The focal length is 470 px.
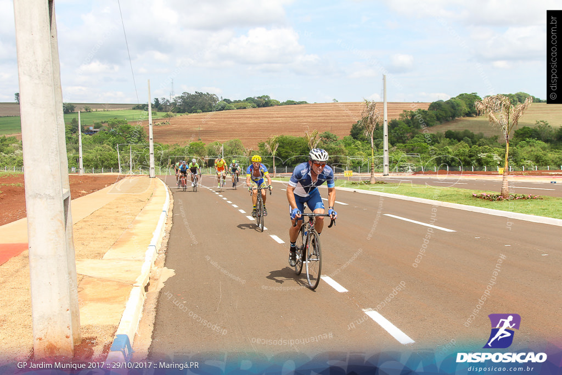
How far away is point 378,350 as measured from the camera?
4508mm

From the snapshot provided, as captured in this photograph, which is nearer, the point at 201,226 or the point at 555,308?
the point at 555,308

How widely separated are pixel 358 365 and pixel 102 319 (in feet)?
9.50

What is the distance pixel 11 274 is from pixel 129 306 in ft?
9.59

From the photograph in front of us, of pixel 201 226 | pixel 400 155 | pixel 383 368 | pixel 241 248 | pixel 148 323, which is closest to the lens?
pixel 383 368

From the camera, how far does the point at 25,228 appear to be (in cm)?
1255

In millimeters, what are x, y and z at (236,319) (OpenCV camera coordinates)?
(-530, 1568, 5543)

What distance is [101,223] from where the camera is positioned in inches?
540

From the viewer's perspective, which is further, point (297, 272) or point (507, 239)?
point (507, 239)

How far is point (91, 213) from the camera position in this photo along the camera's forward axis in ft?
54.3

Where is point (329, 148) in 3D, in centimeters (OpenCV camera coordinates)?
(664, -538, 6462)

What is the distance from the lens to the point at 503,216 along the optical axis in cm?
1496

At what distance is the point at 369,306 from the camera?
233 inches

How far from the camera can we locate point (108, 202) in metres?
21.3

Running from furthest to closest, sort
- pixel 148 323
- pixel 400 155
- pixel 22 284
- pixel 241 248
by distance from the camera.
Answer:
1. pixel 400 155
2. pixel 241 248
3. pixel 22 284
4. pixel 148 323

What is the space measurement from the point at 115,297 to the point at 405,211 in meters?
13.0

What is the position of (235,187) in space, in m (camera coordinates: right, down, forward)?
(-3.15, 0.00, 32.53)

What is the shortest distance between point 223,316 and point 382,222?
30.5ft

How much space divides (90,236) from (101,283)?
488 cm

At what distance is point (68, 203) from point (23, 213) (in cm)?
1425

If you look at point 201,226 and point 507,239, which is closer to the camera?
point 507,239

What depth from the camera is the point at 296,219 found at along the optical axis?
7152 millimetres

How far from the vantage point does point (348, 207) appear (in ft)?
62.0
